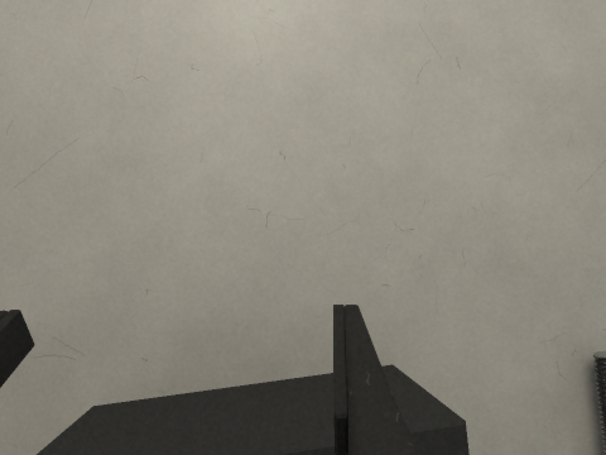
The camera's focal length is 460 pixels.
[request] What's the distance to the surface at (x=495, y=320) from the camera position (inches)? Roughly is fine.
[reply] Around 10 in
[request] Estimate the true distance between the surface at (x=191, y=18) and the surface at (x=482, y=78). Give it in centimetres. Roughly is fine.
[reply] Around 17 cm
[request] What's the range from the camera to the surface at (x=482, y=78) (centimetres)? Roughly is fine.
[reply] Around 26 cm
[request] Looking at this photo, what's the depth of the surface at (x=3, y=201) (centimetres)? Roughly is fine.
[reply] Around 24 cm
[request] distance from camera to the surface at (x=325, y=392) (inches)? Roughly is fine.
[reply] Around 8 in
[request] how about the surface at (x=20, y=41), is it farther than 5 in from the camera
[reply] Yep
